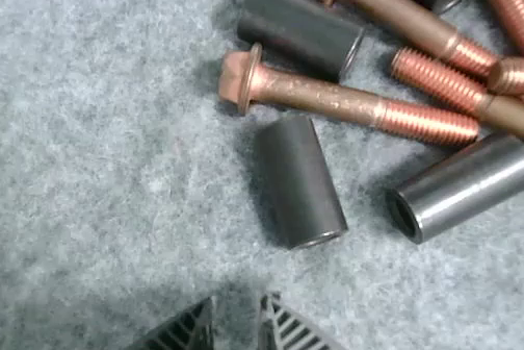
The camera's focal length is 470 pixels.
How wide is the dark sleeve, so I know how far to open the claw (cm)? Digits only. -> 1.8
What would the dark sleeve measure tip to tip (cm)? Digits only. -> 3.5
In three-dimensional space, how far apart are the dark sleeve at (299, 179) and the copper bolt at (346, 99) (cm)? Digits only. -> 2.7
